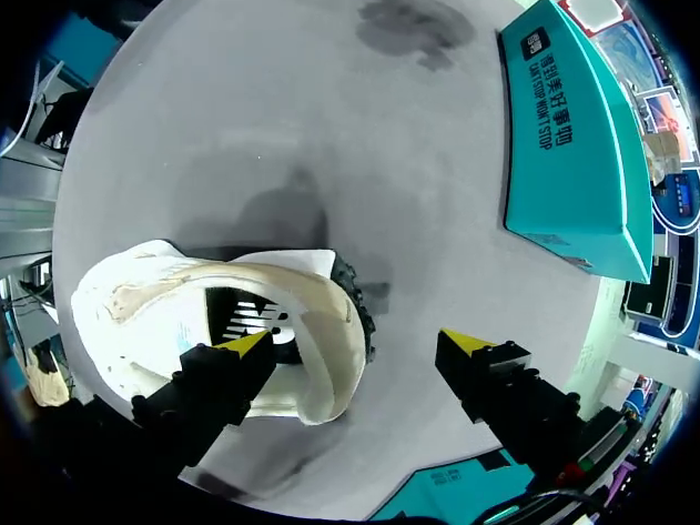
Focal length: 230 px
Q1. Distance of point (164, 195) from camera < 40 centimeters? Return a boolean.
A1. true

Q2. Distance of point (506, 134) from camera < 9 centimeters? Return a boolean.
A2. false

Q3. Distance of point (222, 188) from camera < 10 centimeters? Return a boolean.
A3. false

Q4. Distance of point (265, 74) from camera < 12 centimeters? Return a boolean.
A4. false

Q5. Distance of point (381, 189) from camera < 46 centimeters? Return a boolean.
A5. true

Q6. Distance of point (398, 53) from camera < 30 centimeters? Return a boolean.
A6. true

